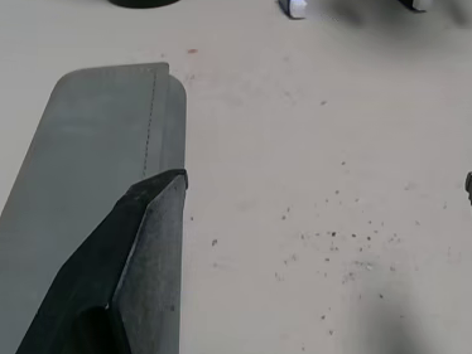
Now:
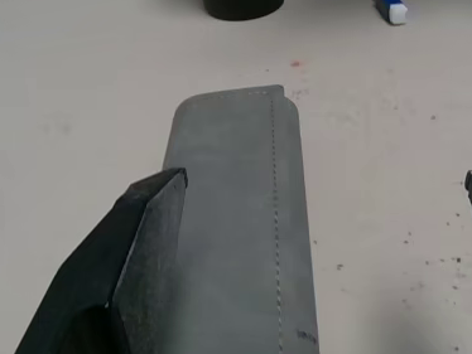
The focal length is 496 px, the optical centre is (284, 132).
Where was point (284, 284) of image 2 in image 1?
hidden
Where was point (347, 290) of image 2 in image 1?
[221, 266]
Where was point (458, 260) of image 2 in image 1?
[335, 235]
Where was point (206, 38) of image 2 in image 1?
[102, 23]
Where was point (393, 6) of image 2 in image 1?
[293, 1]
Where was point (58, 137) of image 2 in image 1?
out of view
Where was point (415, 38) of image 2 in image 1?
[314, 31]
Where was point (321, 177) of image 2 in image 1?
[206, 157]
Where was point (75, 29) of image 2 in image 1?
out of view
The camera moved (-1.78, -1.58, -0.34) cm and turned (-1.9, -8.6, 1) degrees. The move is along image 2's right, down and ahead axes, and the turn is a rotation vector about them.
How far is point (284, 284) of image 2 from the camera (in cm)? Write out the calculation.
Match in image 1: hidden, so can't triangulate
Depth ≈ 15.3 cm
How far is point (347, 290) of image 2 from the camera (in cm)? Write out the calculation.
Match in image 1: (221, 266)
Lens distortion: small
With the camera's turn undone = (221, 266) rotated by (1.9, 8.6, -1) degrees = (298, 248)
Parallax in x = 298 − 347 = -49 px
Pixels from centre = 298 − 284 = 14 px
Depth = (focal length × move right − pixels from centre × move ahead) ÷ parallax = (496 × (-1.78) − 14 × (-0.34)) ÷ (-49) = (-882.88 − (-4.76)) ÷ (-49) = -878.12 ÷ (-49) = 17.9 cm
